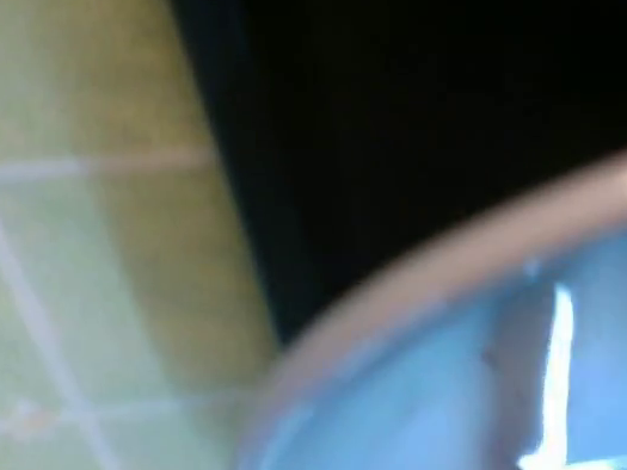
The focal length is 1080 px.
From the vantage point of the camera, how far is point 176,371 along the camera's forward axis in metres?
0.151

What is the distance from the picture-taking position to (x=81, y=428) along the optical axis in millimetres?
158

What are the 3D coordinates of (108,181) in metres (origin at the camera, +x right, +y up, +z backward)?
(-0.023, 0.006, -0.125)

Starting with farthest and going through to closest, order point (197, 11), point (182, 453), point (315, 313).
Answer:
point (182, 453)
point (315, 313)
point (197, 11)

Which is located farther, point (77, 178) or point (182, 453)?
point (182, 453)

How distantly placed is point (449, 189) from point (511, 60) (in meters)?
0.018

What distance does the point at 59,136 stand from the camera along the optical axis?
120 millimetres

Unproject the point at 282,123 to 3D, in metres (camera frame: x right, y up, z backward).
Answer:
(-0.003, 0.012, -0.117)

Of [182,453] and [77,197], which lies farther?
[182,453]

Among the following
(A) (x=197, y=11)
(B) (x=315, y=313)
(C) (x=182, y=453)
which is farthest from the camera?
(C) (x=182, y=453)

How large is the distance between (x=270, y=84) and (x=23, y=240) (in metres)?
0.038

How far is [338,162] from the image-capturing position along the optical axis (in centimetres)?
12.2

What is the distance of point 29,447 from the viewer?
0.523 feet

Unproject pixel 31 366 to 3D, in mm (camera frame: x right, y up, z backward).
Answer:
(-37, -18, -147)

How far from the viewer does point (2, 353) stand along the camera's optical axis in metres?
0.145

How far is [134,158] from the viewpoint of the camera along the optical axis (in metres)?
0.123

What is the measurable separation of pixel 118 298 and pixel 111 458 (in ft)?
0.116

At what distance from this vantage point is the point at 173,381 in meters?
0.152

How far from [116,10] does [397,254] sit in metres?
0.045

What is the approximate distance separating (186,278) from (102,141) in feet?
0.079

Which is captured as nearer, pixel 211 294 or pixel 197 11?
pixel 197 11

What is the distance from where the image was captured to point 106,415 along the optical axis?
156 mm
